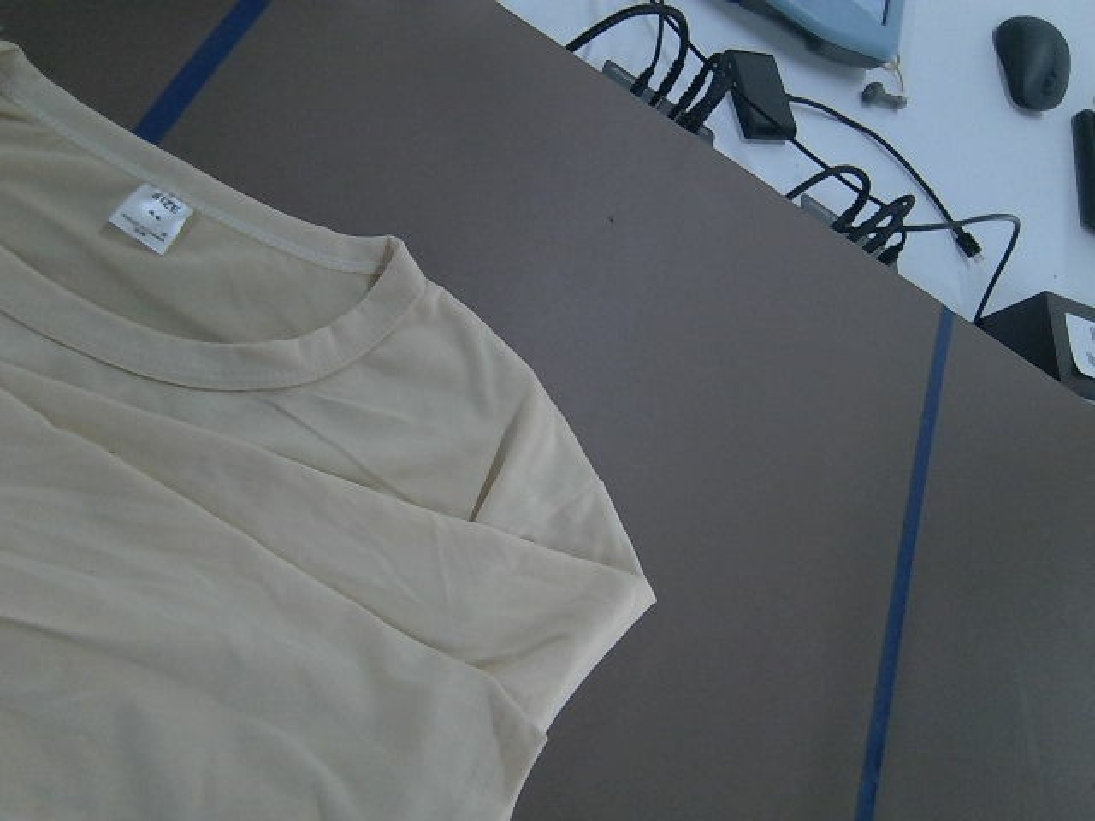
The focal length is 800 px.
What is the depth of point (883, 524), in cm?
40.7
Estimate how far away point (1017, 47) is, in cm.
76.4
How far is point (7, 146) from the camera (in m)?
0.283
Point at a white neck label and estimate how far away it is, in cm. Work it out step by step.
Location: (154, 214)
Opposite edges: (136, 238), (166, 192)
Size in the image = sqrt((166 - 136)^2 + (238 - 192)^2) = 55 px
Physical size ≈ 2.1 cm
Distance = focal length * physical size / size in the image = 800 * 2.1 / 55 = 30.5 cm
